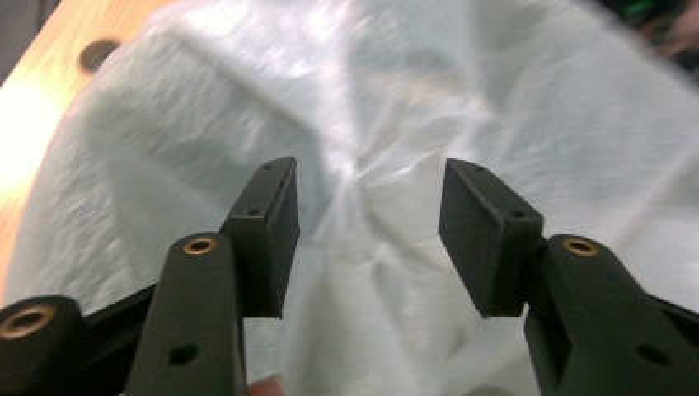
Check the photo: how much farther is the spot at pixel column 7, row 246 than the spot at pixel column 538, row 248?
1: 23.2 centimetres 2: 11.7 centimetres
1
What depth would a depth sensor at the camera report for the spot at pixel column 33, row 126?
1: 62.4 centimetres 2: 35.3 centimetres 3: 19.9 centimetres
2
How far would I have to move to get from the spot at pixel column 32, row 76 to the spot at pixel column 40, row 129 in a straight line?
1: 32.8 centimetres 2: 7.0 centimetres 3: 15.2 centimetres
2
Check whether the distance from the camera to the spot at pixel column 40, row 129 exceeds 20 centimetres.
1: Yes 2: No
1
Tell me how far into the scene the spot at pixel column 76, row 48 sits, measured from the camera.
1: 38.7 centimetres 2: 19.6 centimetres
1
